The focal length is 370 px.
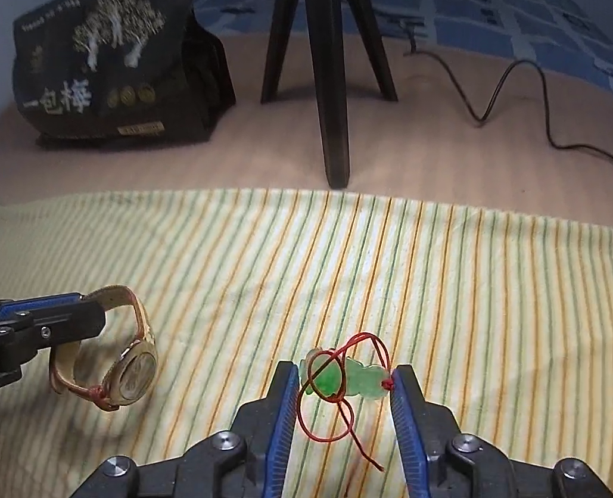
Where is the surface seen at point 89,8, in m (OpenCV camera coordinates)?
(-0.185, -0.202, 0.216)

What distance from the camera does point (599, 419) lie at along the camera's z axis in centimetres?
12.9

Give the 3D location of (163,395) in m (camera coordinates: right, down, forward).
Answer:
(-0.074, 0.072, 0.165)

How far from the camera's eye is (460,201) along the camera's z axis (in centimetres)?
22.1

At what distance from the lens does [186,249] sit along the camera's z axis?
215mm

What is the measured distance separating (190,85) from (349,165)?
132 millimetres

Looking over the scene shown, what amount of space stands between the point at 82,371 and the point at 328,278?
153mm

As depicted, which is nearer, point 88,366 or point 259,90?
point 88,366

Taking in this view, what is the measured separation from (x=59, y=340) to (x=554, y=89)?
0.464 meters

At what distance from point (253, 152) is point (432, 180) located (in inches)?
5.16

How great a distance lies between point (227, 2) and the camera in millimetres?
549

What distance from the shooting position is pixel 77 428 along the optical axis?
0.156 metres

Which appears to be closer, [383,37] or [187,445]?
[187,445]

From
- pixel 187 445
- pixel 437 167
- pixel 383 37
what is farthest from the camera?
pixel 383 37

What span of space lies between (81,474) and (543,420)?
240mm

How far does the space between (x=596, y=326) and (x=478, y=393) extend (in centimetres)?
8.7

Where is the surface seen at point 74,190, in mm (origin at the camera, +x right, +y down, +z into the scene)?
(-200, -53, 268)

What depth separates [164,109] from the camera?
10.10 inches

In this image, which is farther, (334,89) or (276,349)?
(334,89)

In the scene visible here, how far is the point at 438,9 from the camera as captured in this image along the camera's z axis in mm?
479

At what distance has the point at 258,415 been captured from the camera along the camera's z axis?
0.090 m

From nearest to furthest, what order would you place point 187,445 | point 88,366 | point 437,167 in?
point 187,445 < point 88,366 < point 437,167

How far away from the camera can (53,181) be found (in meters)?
0.281
